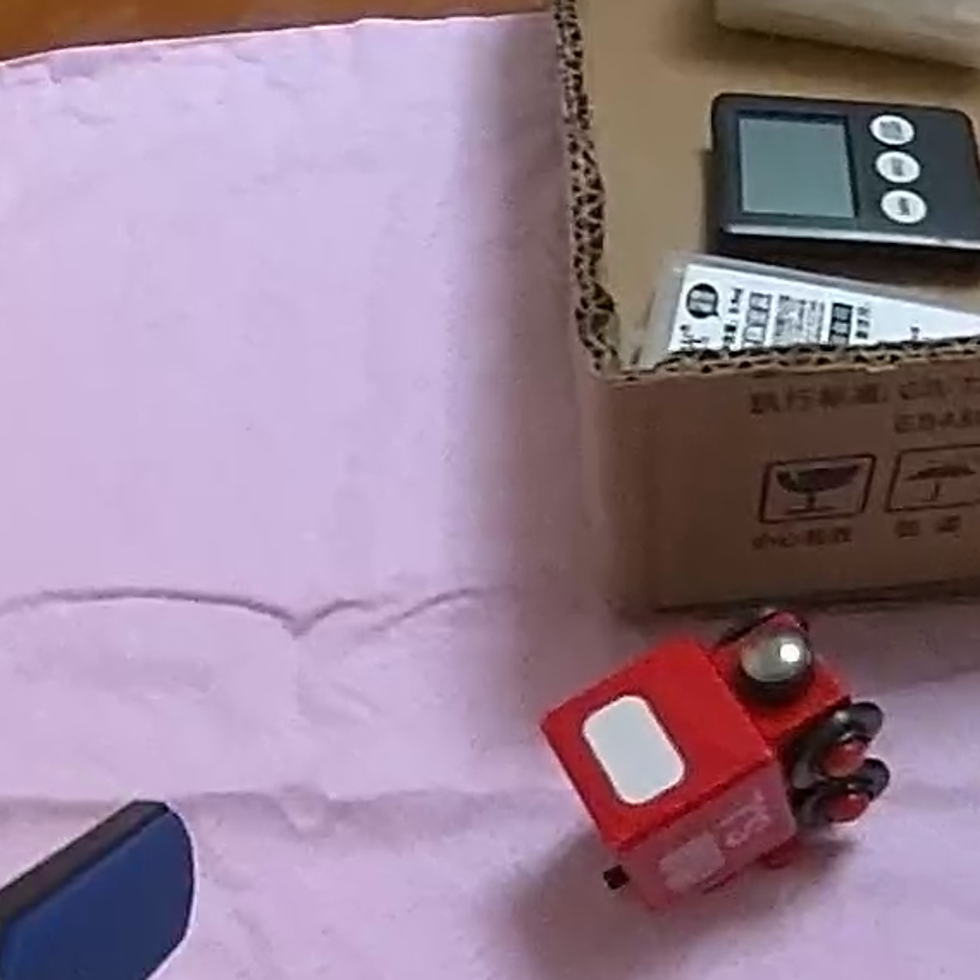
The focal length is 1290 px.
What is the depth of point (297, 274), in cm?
32.0
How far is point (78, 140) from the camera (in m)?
0.36
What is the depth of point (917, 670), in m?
0.25
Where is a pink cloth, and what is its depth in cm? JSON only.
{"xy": [176, 471], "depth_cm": 28.3}
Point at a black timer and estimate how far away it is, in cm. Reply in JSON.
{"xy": [806, 183], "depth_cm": 29.4}
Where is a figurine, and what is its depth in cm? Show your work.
Location: (701, 758)
Endpoints: (587, 810), (853, 697)
Apparent size = sqrt((853 - 587)^2 + (810 - 697)^2) = 289 px
Real size ≈ 4.5 cm
Depth = focal length * real size / apparent size = 1290 * 4.5 / 289 = 20.1 cm
